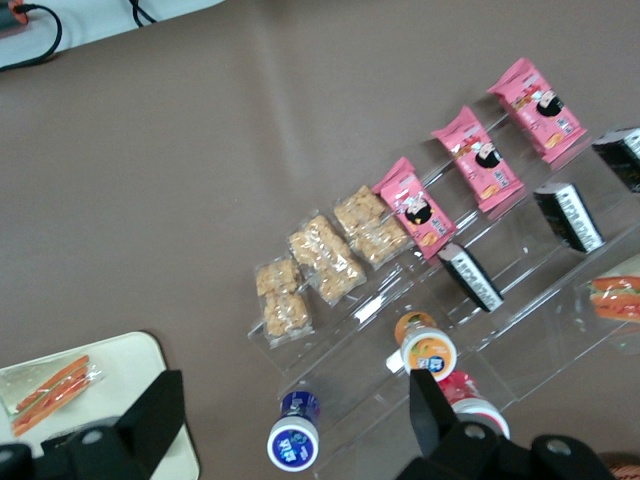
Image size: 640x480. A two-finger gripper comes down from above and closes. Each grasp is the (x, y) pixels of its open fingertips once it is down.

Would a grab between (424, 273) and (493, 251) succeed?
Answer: Yes

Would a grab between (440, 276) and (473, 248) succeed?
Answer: Yes

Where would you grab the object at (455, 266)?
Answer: [[449, 289], [486, 262]]

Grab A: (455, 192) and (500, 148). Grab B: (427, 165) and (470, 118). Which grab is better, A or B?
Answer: A

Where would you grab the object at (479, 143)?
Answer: [[448, 184], [499, 145]]

